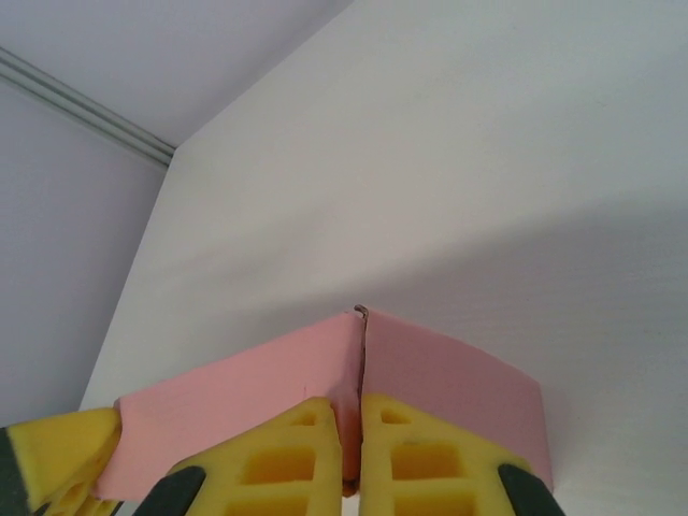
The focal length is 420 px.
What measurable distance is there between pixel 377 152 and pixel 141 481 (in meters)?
0.231

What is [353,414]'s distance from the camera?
0.276 ft

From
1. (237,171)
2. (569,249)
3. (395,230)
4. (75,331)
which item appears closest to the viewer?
(569,249)

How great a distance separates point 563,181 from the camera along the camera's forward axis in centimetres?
18.4

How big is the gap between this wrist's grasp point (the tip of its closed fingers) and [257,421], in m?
0.026

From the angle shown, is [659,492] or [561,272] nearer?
[659,492]

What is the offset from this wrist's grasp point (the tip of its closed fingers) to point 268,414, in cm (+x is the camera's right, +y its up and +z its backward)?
(-2.0, -0.3, -0.9)

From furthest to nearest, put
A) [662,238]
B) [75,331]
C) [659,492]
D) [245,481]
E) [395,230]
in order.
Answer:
[75,331]
[395,230]
[662,238]
[659,492]
[245,481]

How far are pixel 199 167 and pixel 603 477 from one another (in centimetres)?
56.1

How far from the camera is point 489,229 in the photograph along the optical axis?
201 mm

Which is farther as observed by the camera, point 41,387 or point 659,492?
point 41,387

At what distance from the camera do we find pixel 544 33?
22.5cm

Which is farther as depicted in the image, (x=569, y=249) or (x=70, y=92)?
(x=70, y=92)

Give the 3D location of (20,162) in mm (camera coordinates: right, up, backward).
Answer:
(-486, 142, -622)

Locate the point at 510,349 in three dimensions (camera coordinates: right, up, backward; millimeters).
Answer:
(67, -38, -171)

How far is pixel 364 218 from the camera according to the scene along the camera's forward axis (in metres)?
0.273

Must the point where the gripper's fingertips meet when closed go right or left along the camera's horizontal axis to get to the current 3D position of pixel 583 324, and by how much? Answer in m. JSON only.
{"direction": "right", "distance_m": 0.088}

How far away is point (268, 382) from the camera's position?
0.106 meters

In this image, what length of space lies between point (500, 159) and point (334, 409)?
0.170m

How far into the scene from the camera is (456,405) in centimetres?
10.3

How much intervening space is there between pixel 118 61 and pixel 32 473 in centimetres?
62.2

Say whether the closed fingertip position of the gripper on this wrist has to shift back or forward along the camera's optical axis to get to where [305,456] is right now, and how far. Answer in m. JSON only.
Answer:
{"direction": "back", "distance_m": 0.024}

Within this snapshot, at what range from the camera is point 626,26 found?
0.191 metres

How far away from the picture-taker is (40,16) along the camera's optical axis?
55.3 cm

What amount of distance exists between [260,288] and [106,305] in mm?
471

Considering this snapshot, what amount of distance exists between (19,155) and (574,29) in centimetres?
73.1

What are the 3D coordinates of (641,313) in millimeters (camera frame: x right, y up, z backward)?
(102, -19, -144)
